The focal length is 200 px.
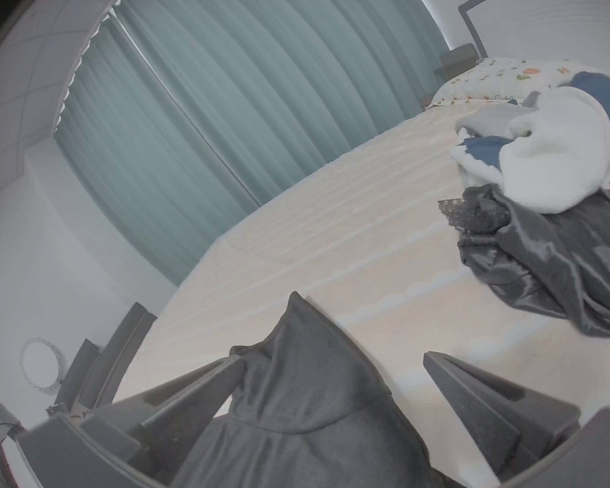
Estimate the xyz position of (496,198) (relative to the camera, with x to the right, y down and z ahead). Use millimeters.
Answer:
(151, -40, 112)

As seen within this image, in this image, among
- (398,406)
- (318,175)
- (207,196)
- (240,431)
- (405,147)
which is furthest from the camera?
(207,196)

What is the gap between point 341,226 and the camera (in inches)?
14.43

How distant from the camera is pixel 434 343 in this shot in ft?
0.396

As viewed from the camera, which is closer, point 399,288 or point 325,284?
point 399,288

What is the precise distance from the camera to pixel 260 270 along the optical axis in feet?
1.463

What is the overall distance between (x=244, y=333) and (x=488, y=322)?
31.6cm

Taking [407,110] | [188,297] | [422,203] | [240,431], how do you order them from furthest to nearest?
[407,110] → [188,297] → [422,203] → [240,431]

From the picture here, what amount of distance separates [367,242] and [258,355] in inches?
8.26

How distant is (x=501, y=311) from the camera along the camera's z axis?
0.327ft

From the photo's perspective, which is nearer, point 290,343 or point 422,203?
point 290,343

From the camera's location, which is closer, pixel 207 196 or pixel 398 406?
pixel 398 406

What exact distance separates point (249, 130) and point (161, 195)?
3.382ft

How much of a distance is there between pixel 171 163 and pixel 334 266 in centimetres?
174.8

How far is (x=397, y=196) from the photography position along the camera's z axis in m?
0.322

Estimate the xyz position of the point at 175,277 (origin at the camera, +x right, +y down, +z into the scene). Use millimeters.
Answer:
(-1603, 377, 2188)

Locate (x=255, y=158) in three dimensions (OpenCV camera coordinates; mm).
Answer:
(-359, -605, 1341)

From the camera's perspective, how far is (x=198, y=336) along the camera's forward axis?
1.294 feet

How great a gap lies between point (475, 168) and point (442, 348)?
18.6 cm

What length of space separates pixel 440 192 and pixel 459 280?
16.9 cm

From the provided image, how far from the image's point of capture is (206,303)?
0.519 metres

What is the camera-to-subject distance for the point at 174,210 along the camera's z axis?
1657mm

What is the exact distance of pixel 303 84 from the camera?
1041 millimetres
